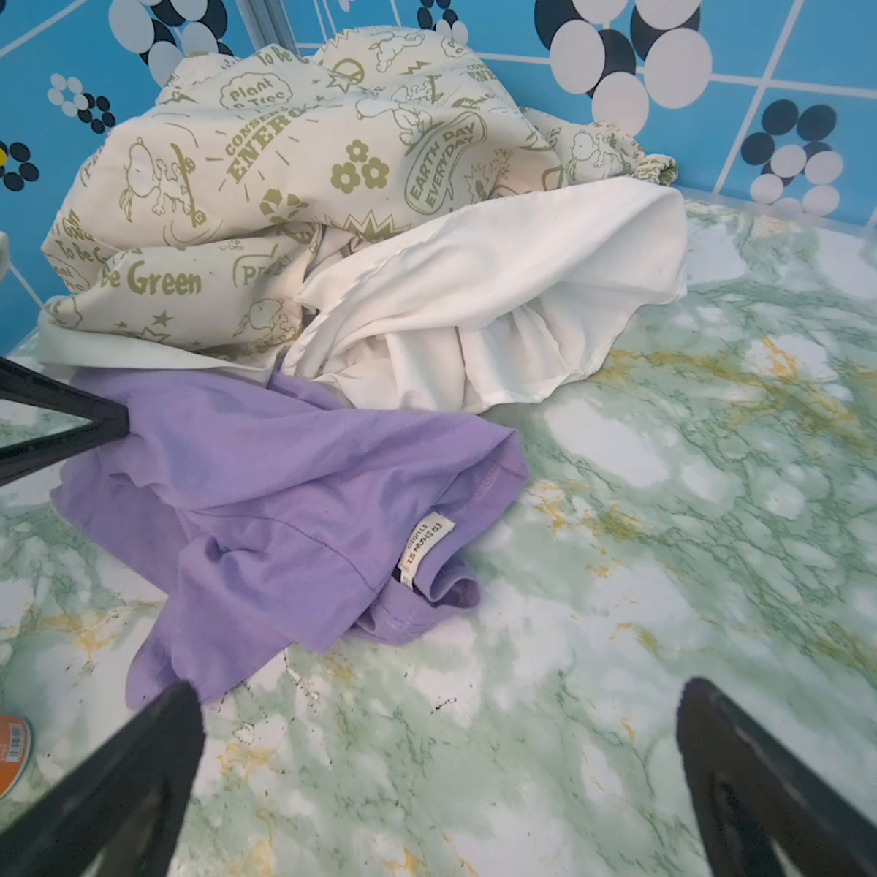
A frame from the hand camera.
Question: What is the true length of the white cloth at <482, 308>, not its size in pixels?
Answer: 261 mm

Question: Depth estimate for the lavender cloth at <259, 498>, please.
Answer: 288 mm

